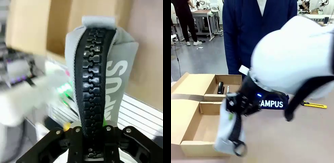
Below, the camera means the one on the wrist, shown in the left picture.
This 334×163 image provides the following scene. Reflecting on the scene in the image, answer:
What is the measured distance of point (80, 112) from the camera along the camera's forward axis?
0.095 m

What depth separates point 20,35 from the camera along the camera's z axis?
36.0 cm

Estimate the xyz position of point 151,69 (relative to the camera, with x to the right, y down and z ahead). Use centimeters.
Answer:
(16.7, -3.0, 26.5)

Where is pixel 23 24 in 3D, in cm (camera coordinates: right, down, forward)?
(-18.8, -18.4, 33.8)

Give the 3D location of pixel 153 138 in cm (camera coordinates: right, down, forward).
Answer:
(31.8, 25.6, 44.5)

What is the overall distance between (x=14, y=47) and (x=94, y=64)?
1.338ft

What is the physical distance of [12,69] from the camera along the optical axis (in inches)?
77.16

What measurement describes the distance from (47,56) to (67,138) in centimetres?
28.4

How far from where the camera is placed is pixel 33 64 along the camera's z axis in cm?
219.6

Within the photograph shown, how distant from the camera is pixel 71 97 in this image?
0.640 metres

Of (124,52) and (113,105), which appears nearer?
(124,52)

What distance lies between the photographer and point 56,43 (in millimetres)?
363

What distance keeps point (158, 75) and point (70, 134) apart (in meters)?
0.257

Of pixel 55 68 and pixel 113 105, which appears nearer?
pixel 113 105

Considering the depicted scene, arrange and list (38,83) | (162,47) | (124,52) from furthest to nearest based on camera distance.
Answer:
(38,83)
(162,47)
(124,52)

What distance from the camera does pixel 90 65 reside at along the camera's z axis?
0.278 feet

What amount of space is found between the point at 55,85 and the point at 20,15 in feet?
1.144

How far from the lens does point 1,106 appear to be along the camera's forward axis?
0.358 meters

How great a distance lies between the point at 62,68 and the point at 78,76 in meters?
0.546

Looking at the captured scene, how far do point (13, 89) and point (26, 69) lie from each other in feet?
6.235

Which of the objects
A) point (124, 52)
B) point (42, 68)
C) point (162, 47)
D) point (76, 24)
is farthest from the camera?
point (42, 68)

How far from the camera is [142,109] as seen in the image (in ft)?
1.491

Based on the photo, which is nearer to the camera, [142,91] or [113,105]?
[113,105]
